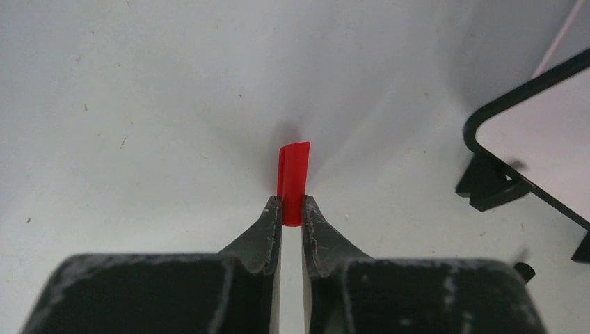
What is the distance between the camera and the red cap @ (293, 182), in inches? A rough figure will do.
6 inches.
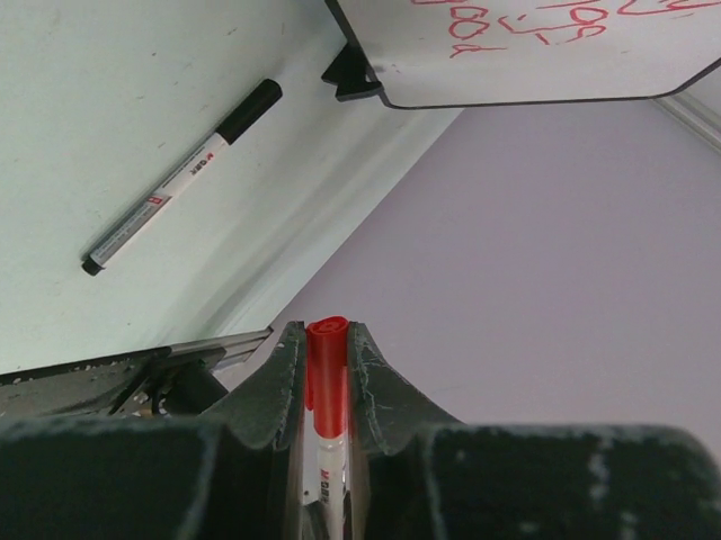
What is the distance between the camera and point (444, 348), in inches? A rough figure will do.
32 inches.
